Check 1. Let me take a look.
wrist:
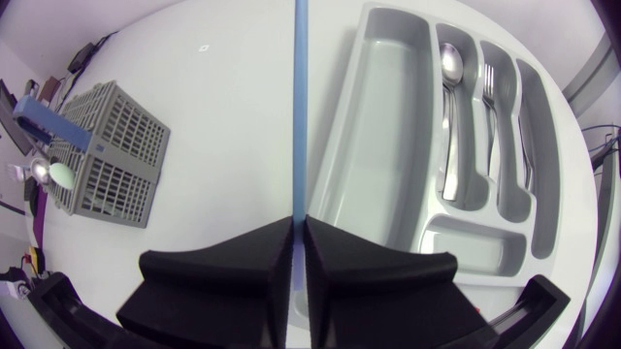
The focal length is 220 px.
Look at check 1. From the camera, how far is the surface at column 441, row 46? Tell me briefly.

21.1 centimetres, roughly.

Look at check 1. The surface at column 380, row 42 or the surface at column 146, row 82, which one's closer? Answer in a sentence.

The surface at column 380, row 42 sits closer.

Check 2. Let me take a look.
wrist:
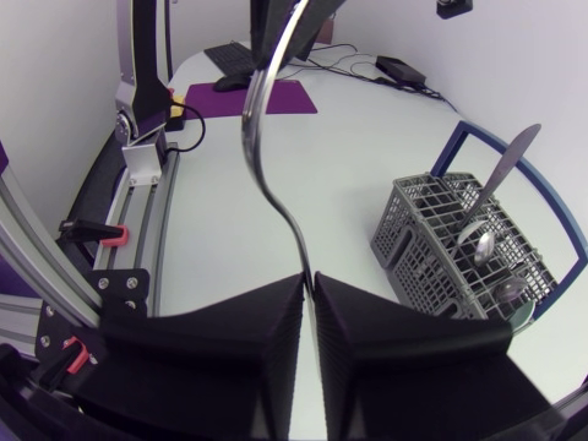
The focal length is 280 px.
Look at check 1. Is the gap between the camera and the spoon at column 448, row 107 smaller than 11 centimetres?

no

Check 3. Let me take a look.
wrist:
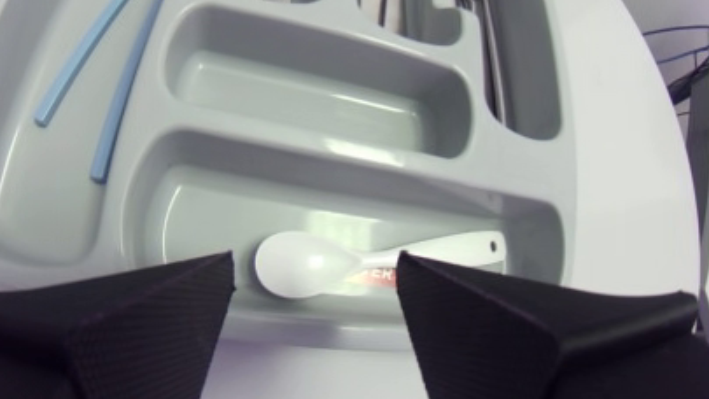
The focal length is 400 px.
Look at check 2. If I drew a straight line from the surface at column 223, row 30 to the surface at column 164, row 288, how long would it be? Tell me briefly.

Around 262.8 centimetres.

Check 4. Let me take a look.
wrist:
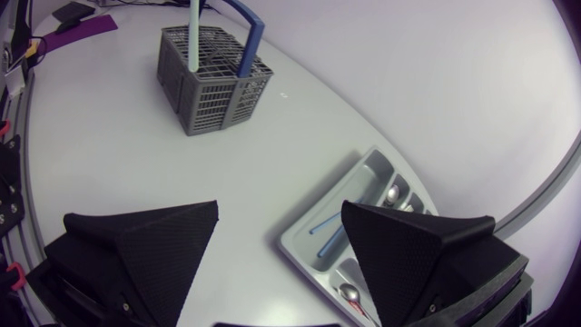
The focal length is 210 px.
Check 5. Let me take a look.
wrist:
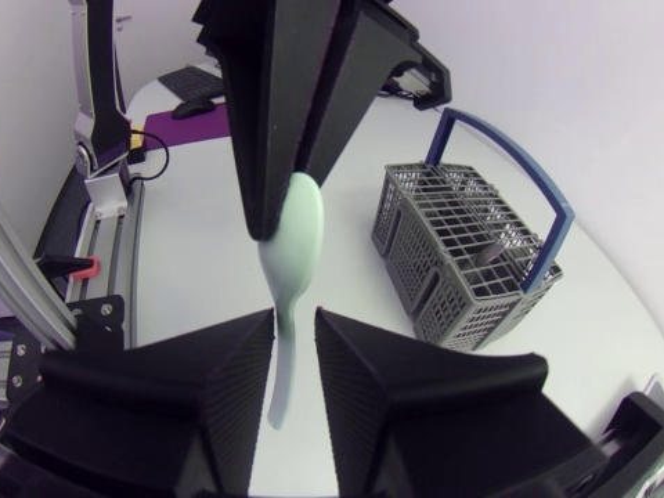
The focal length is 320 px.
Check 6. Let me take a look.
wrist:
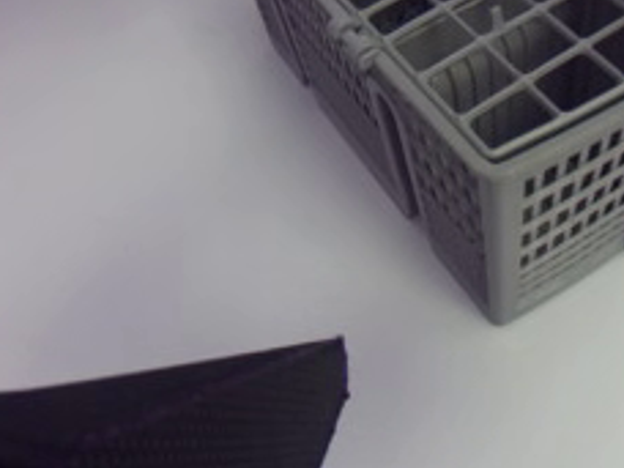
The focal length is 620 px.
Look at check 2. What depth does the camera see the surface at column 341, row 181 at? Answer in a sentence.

I'd say 48.8 centimetres.

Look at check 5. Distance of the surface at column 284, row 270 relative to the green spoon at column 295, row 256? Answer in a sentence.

That's roughly 0.6 centimetres.

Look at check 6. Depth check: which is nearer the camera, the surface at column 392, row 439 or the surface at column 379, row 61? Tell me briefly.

Closer: the surface at column 379, row 61

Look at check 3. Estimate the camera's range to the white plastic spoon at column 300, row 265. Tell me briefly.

About 16.0 centimetres.

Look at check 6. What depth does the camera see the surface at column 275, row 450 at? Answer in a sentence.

The camera is 9.0 centimetres from the surface at column 275, row 450.

